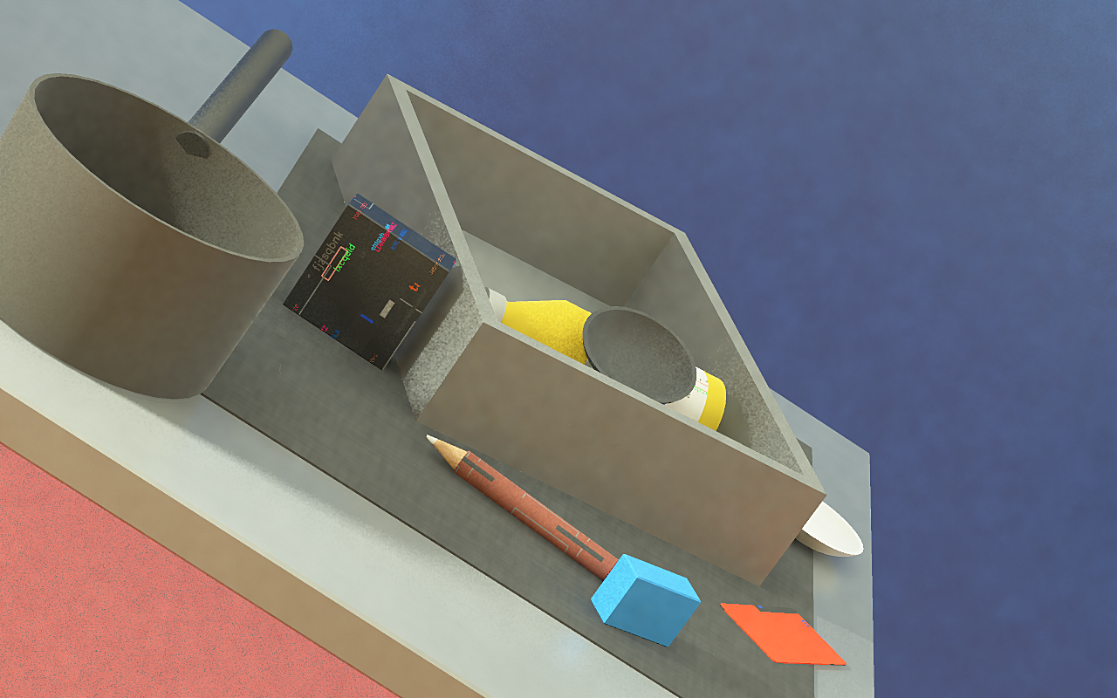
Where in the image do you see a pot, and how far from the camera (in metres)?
(123,259), 1.579 metres

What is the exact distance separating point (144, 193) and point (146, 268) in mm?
165

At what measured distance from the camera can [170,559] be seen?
12.217ft

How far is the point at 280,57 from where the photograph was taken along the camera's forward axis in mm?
1856

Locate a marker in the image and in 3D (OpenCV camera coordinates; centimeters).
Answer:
(527, 509), at (-1.8, 9.4, 177.9)

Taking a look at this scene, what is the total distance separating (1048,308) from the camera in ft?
14.11

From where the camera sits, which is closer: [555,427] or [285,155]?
[555,427]

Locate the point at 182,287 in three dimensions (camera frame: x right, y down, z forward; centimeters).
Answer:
(-19.6, -3.2, 159.3)

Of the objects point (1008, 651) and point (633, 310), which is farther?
point (1008, 651)

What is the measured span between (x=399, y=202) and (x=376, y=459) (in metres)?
0.31

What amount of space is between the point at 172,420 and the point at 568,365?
0.969 feet

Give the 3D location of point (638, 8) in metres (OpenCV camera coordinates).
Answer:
(0.112, -0.477, 4.281)

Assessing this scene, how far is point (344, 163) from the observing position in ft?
6.98

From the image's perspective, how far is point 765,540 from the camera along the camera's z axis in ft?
6.28

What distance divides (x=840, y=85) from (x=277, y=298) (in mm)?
2493

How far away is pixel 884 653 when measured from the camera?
4.47 meters

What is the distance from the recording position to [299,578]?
1554 mm

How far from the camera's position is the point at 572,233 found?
2.20m

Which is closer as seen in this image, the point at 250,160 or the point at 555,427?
the point at 555,427
